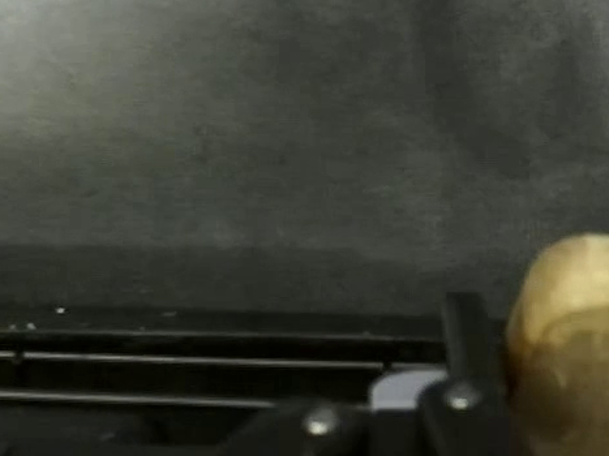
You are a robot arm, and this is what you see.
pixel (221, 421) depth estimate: 25 cm
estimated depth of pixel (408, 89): 30 cm
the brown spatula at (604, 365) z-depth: 14 cm
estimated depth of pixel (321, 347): 27 cm
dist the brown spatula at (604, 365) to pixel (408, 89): 17 cm
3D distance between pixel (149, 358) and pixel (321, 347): 5 cm
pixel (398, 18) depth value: 29 cm
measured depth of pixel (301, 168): 31 cm
